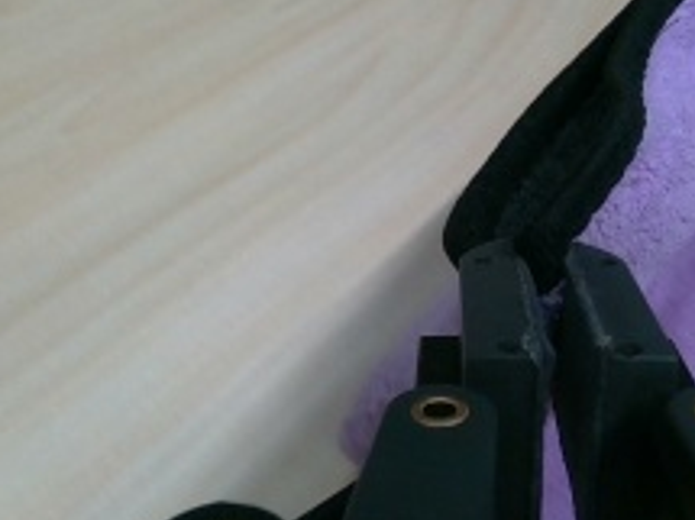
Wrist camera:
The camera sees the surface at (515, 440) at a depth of 7.5 centimetres.
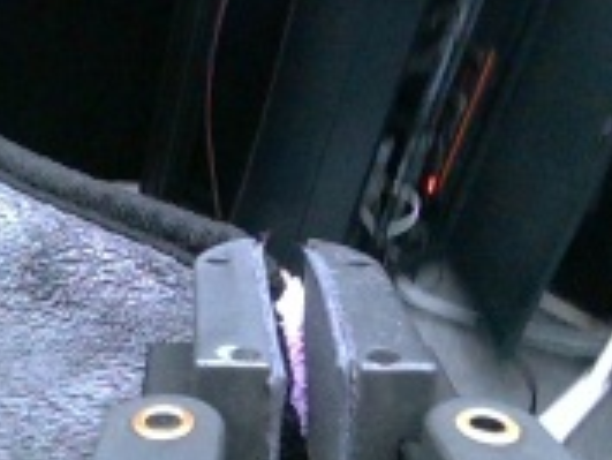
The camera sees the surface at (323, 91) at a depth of 180.4 centimetres.
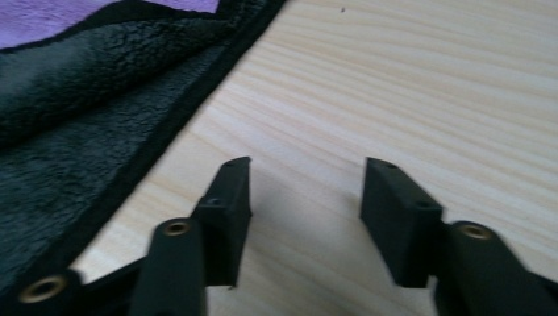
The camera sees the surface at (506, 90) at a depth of 13.7 centimetres.
